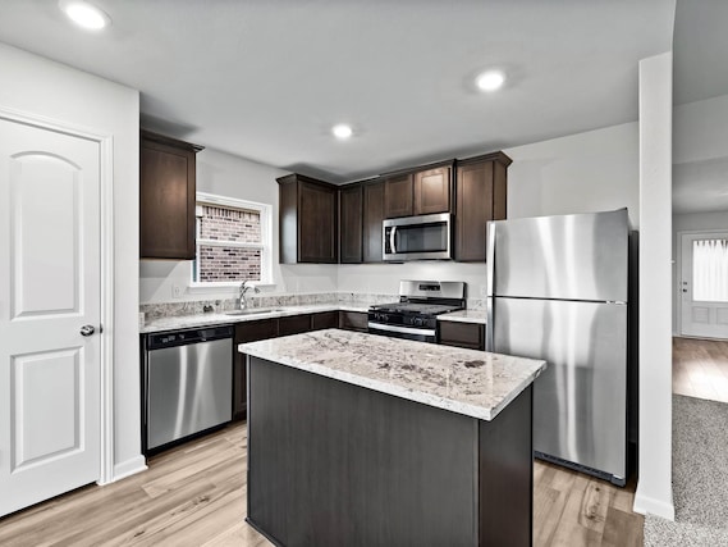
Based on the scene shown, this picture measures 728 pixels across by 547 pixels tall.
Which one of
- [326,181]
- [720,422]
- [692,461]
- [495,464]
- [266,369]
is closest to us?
[495,464]

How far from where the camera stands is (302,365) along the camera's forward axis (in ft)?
4.97

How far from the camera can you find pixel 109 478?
229 centimetres

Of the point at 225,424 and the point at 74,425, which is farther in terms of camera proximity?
the point at 225,424

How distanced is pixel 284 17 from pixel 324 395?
69.2 inches

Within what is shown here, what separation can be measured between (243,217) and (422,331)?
2.25 meters

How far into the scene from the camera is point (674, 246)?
7671 millimetres

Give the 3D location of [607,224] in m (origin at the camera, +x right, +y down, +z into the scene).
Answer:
(1.54, -0.31, 2.36)

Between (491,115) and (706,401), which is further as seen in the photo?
(706,401)

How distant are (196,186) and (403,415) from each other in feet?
9.58

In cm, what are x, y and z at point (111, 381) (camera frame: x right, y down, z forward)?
(-159, 68, 231)

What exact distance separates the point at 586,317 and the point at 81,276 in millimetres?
3178

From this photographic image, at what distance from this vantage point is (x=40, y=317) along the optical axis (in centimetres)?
206

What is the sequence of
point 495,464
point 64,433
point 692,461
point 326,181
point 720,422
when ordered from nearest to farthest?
point 495,464 < point 64,433 < point 692,461 < point 720,422 < point 326,181

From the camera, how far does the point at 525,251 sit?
2681mm

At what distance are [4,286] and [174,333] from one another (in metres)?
1.00

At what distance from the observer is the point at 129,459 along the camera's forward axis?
7.89 feet

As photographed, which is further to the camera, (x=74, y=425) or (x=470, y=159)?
(x=470, y=159)

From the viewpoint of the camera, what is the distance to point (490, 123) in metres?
3.01

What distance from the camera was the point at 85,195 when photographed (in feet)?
7.30

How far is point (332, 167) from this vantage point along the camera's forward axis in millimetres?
4278

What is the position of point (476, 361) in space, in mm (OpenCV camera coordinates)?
(471, 371, 1556)

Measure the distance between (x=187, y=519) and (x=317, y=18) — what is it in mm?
2648
